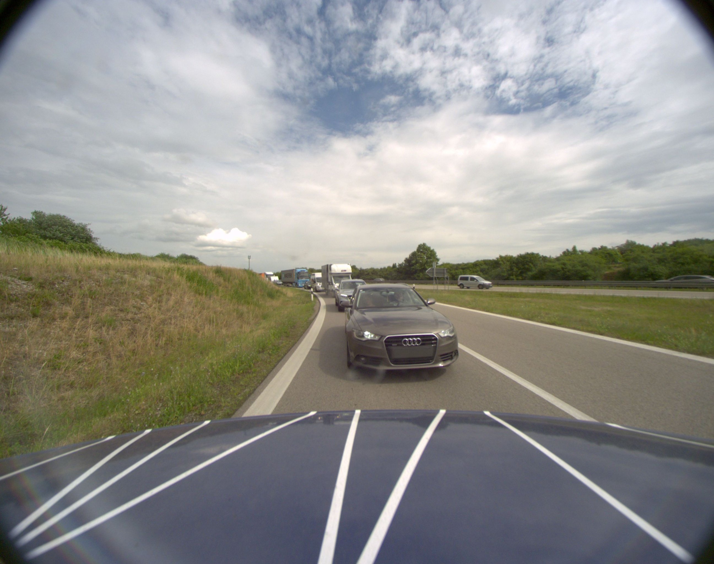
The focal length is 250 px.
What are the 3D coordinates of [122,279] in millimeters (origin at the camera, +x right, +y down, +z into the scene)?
(-8465, -196, 8979)

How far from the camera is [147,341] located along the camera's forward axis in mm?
6618

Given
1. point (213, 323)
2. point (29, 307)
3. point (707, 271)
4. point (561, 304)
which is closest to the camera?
point (29, 307)

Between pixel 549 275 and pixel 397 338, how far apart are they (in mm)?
56511

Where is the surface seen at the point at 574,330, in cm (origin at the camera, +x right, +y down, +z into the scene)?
(627, 132, 728)

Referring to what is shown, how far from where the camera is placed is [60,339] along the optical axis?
530cm

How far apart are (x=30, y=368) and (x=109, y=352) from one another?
1325mm

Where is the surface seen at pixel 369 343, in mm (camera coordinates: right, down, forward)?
(159, 874, 3724)

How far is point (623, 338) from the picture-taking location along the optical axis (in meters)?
6.20

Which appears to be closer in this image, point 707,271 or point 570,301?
point 570,301

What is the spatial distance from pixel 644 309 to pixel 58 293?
84.3ft

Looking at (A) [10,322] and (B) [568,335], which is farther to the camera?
(B) [568,335]

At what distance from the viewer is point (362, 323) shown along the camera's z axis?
445 cm

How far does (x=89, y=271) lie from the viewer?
8.34m

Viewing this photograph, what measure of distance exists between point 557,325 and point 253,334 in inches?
399

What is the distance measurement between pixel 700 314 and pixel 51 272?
87.5 feet

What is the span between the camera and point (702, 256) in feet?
116

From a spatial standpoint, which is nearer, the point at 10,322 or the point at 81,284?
the point at 10,322

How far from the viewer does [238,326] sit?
10.8 meters

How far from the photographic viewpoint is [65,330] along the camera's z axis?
18.2 feet

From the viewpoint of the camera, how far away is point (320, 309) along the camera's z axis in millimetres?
14924

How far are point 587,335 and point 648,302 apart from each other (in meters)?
16.2

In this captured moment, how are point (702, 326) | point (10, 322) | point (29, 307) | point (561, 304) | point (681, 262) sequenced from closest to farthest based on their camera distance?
point (10, 322) → point (29, 307) → point (702, 326) → point (561, 304) → point (681, 262)
